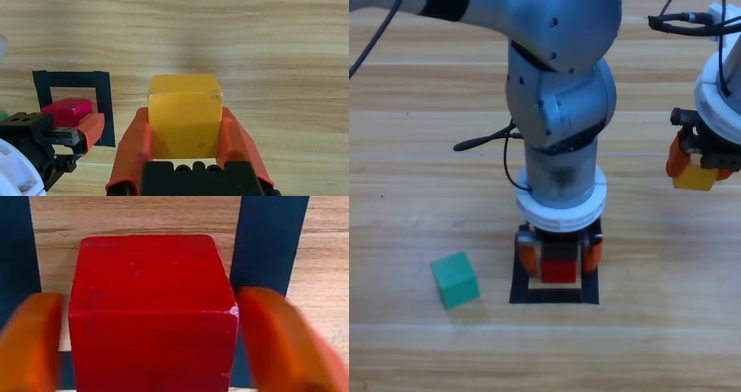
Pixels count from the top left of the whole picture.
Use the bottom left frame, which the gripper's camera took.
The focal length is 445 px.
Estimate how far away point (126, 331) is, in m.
0.104
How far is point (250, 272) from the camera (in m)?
0.143
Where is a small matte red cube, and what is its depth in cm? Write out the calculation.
Position in the image: (152, 323)
Endpoints: (70, 329), (238, 329)
Size in the image = 238 - 70 = 168 px
Real size ≈ 3.9 cm
Depth = focal length · real size / size in the image = 445 · 3.9 / 168 = 10.3 cm
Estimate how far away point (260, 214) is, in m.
0.132
